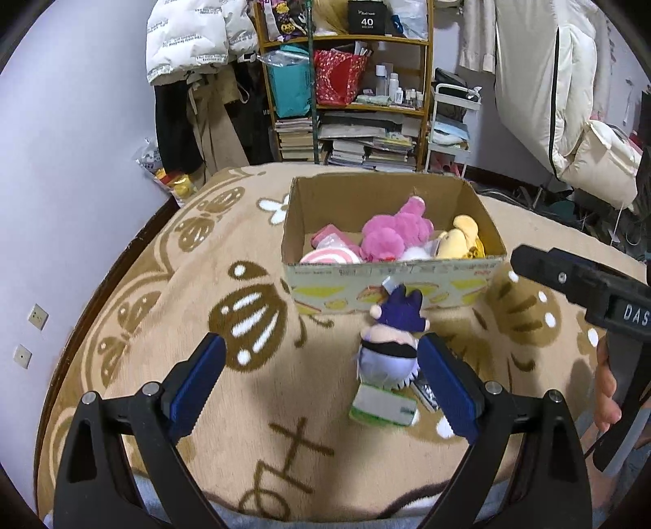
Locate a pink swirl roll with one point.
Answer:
(329, 257)

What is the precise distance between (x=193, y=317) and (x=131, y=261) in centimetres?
101.0

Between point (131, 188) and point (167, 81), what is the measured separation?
1.838ft

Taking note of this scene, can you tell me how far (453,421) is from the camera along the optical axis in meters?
0.068

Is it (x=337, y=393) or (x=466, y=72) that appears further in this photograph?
(x=466, y=72)

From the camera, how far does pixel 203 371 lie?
84 millimetres

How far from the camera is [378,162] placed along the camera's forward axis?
1.085 meters

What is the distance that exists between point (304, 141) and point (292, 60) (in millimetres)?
376

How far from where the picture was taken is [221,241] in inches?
15.28

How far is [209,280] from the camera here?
1.134ft

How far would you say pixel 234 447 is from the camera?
209mm

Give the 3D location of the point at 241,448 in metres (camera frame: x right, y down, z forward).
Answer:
(-0.088, 0.199, 0.209)

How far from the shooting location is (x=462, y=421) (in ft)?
0.205

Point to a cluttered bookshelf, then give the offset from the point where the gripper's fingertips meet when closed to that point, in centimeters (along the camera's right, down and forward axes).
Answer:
(358,94), offset (16.3, -79.2, 78.5)

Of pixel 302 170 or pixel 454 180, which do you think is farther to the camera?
pixel 302 170

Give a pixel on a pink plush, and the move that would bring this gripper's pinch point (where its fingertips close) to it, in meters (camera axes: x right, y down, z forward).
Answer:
(392, 234), offset (0.088, -0.073, 0.170)

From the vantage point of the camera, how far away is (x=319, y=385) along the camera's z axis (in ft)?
0.842

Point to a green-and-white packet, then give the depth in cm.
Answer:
(385, 407), 17.8 cm

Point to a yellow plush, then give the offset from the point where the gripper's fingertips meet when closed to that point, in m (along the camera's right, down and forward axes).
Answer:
(462, 240), offset (0.172, -0.065, 0.142)

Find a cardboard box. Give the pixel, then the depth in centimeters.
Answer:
[359,279], 24.2 centimeters

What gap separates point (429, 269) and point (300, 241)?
0.177 meters

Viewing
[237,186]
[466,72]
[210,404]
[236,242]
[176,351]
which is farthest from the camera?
[466,72]

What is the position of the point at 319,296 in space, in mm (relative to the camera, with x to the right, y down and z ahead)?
(-3, 33, 269)
